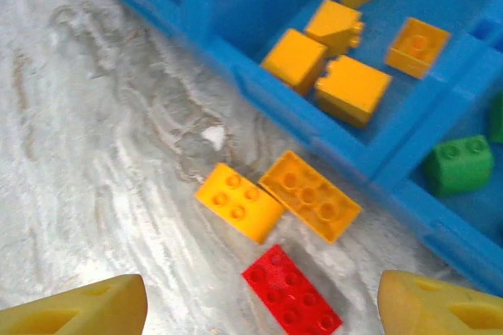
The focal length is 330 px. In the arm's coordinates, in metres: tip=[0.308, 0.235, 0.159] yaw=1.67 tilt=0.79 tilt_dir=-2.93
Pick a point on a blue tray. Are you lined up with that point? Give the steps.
Blue tray: pixel (275, 101)
Spot straight below the gripper: (284, 283)
Offset right in the image ≈ 0.000 m
Offset up in the image ≈ 0.111 m
Image right, in the arm's axes = (cos(yaw), sin(yaw)) = (cos(1.67), sin(1.67)) = (-0.099, 0.995)
Image up, in the arm's axes = (-sin(yaw), cos(yaw)) = (-0.995, -0.099)
Move = offset right × image right + offset up × image up = 0.000 × (-0.099, 0.995) + 0.111 × (-0.995, -0.099) = (-0.110, -0.011) m
New position = tip + move = (0.308, 0.235) + (-0.110, -0.011) = (0.198, 0.224) m
Distance to move = √((-0.110)² + (-0.011)²) = 0.111 m
Lined up (within 0.02 m)? 0.111 ≥ 0.02, so no
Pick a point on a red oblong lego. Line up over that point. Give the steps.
Red oblong lego: pixel (291, 301)
Spot straight below the gripper: (284, 283)
Offset right in the image ≈ 0.004 m
Offset up in the image ≈ -0.010 m
Image right, in the arm's axes = (cos(yaw), sin(yaw)) = (cos(1.67), sin(1.67)) = (-0.099, 0.995)
Image up, in the arm's axes = (-sin(yaw), cos(yaw)) = (-0.995, -0.099)
Move = offset right × image right + offset up × image up = 0.004 × (-0.099, 0.995) + (-0.010) × (-0.995, -0.099) = (0.010, 0.005) m
New position = tip + move = (0.308, 0.235) + (0.010, 0.005) = (0.318, 0.240) m
Distance to move = √(0.010² + 0.005²) = 0.011 m
Lined up to begin with (within 0.02 m)? 0.011 < 0.02, so yes
